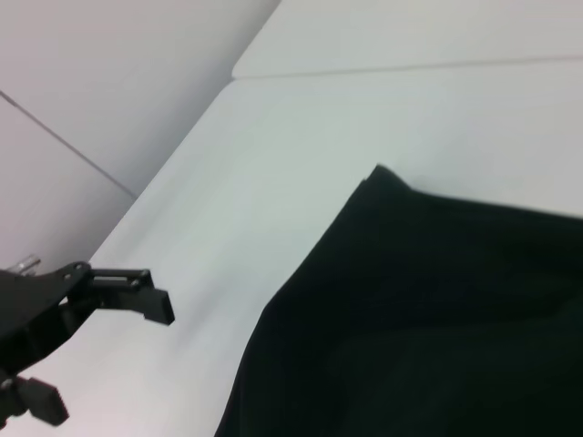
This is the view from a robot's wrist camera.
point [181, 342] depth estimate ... 0.505 m
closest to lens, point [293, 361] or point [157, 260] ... point [293, 361]
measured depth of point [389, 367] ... 0.338 m
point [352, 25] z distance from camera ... 0.660 m
